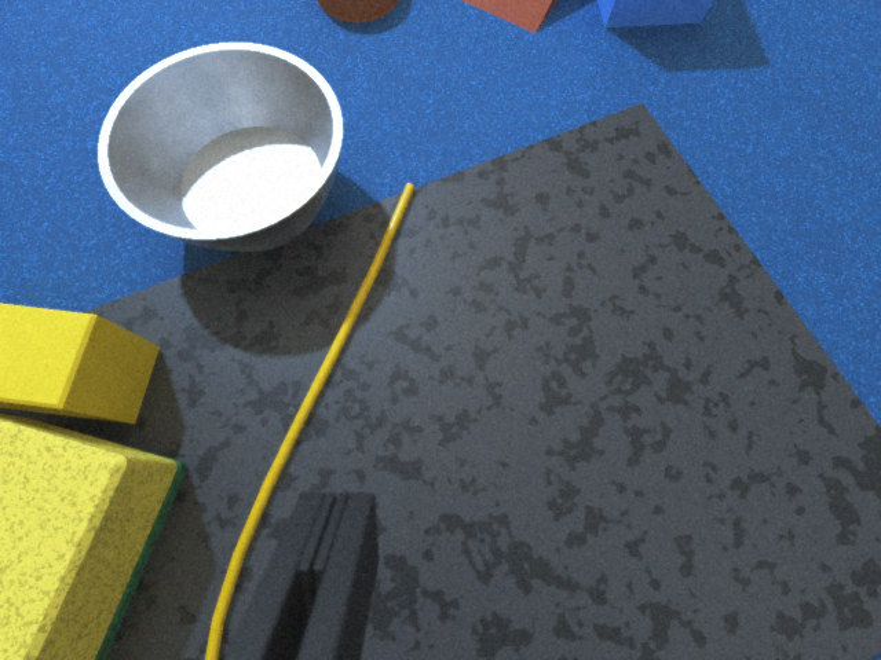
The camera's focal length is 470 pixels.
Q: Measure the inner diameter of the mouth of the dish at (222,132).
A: About 8.3 centimetres
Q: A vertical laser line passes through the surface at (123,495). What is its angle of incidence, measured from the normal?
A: About 90°
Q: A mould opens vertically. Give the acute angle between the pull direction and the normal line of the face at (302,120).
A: About 66°
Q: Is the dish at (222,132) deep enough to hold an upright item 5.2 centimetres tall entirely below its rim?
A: No
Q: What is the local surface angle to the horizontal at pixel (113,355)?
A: About 90°
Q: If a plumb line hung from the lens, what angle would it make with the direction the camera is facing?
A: About 18°
